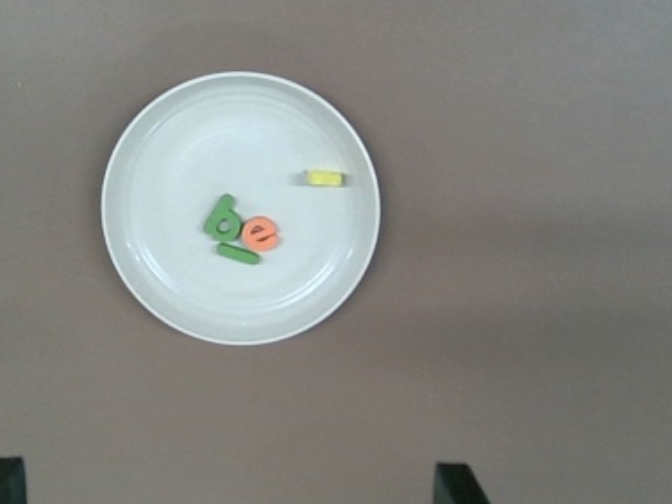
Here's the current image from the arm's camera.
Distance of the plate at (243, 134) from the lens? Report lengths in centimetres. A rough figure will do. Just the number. 50
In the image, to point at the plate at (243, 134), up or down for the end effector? up
